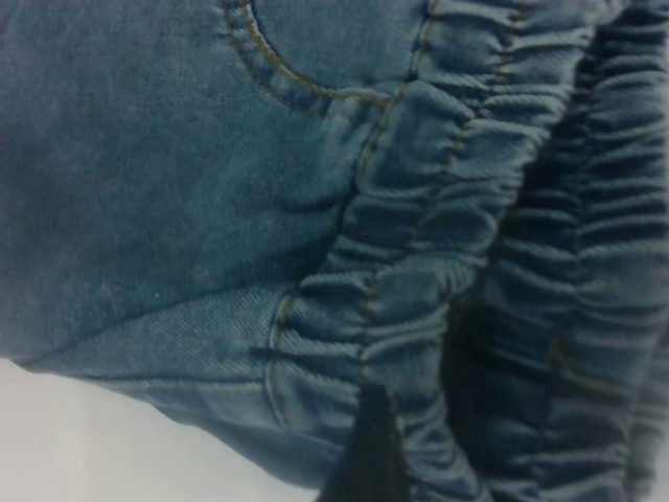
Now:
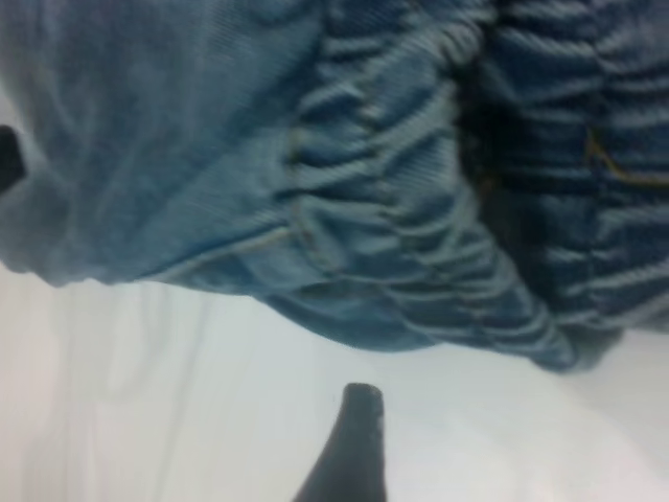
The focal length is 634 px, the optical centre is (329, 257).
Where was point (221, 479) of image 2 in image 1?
out of view
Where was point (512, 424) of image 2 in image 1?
out of view
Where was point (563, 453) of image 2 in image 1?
out of view
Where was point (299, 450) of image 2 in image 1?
out of view
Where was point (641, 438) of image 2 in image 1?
out of view
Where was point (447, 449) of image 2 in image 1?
out of view
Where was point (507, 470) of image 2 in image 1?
out of view
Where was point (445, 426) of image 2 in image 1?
out of view
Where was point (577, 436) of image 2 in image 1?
out of view
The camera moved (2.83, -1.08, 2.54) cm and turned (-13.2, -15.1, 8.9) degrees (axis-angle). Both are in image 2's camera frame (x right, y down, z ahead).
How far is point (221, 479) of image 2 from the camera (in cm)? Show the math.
In image 1: out of view, so can't triangulate
Depth by eye ≈ 29.7 cm
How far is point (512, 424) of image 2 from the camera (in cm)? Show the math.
In image 1: out of view, so can't triangulate
Depth by eye ≈ 17.6 cm
